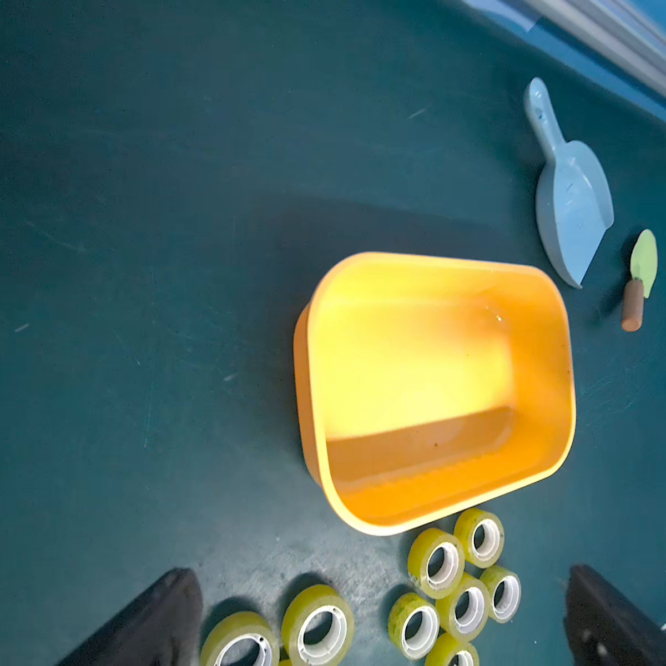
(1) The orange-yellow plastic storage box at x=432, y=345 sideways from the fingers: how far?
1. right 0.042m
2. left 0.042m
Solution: 1
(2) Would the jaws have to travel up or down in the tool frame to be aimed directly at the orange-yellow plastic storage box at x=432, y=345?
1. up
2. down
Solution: 2
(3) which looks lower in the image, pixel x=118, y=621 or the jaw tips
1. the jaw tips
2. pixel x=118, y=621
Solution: 2
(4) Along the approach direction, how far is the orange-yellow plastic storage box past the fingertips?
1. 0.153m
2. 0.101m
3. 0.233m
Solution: 3
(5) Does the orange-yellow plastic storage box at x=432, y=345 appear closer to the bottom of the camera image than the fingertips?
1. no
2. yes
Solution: 1
